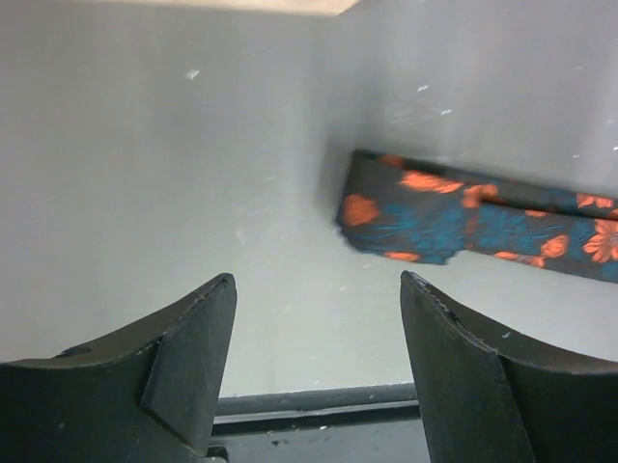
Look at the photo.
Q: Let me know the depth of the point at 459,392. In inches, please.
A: 3.4 inches
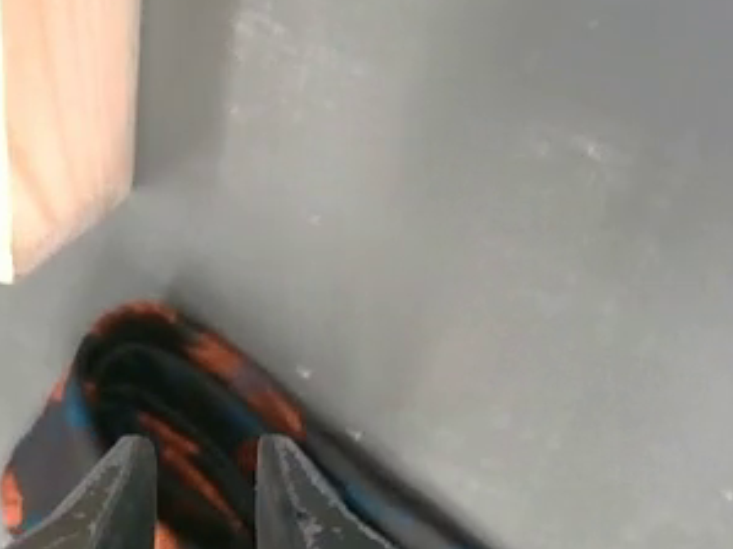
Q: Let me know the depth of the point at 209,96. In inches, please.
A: 8.5 inches
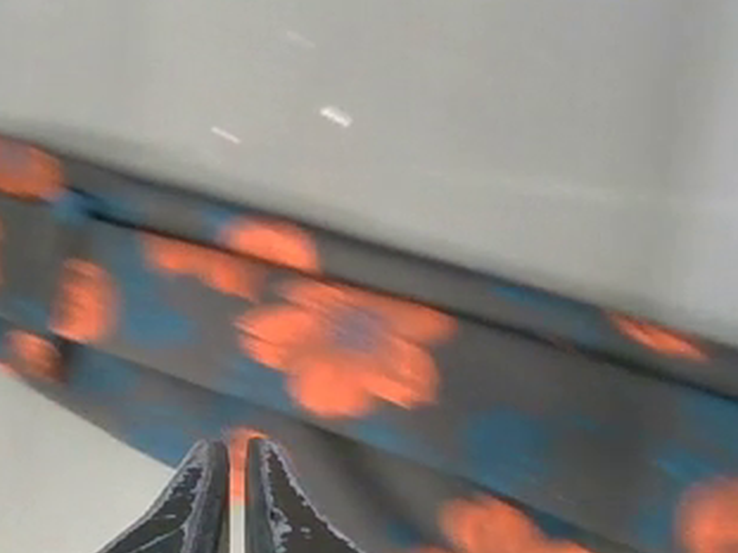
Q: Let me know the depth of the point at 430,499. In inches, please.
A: 7.7 inches
